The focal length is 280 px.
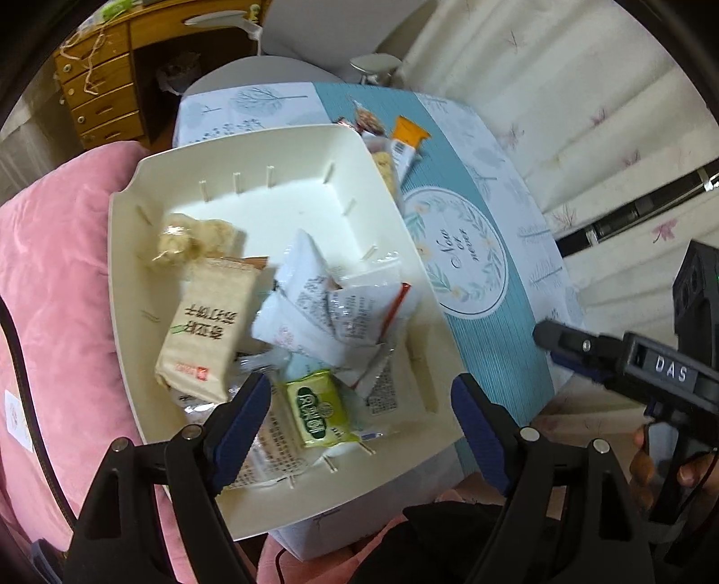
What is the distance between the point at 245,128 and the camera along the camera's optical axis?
0.31m

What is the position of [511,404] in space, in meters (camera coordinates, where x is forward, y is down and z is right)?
(0.328, 0.139, 0.214)

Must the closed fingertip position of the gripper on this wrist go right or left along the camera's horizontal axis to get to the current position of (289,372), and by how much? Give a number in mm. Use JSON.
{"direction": "left", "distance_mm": 55}

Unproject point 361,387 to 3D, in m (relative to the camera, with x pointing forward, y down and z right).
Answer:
(0.215, 0.067, 0.003)

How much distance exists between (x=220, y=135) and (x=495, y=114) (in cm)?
61.5

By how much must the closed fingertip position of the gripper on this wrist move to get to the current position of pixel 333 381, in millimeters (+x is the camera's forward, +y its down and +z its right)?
(85, 27, -20)

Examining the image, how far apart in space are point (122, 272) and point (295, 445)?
194 millimetres

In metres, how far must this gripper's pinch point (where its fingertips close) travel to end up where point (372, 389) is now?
0.09

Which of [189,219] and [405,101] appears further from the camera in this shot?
[405,101]

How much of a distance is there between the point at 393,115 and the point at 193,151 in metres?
0.37

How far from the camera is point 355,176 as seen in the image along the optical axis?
268 mm

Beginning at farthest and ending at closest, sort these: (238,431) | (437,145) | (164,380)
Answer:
1. (437,145)
2. (164,380)
3. (238,431)

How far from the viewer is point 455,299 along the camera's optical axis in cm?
33.8

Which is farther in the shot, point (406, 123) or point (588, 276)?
point (588, 276)

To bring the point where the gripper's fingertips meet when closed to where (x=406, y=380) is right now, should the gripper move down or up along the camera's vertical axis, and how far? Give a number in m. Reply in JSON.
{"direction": "down", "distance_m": 0.030}

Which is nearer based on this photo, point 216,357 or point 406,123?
point 216,357

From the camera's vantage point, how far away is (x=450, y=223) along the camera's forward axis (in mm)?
372

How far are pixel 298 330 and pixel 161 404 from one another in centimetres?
13.0

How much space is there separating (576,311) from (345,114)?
0.58m

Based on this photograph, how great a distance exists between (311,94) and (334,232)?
0.943 ft

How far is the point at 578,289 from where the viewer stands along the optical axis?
0.46 metres

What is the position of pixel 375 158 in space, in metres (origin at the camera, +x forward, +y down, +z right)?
(0.302, -0.177, 0.021)

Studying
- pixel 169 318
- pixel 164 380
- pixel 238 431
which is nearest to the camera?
pixel 238 431

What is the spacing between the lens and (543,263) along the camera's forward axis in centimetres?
43.8

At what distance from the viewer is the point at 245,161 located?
237 mm

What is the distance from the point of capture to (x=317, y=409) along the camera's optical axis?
206 millimetres

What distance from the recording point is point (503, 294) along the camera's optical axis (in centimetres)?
37.2
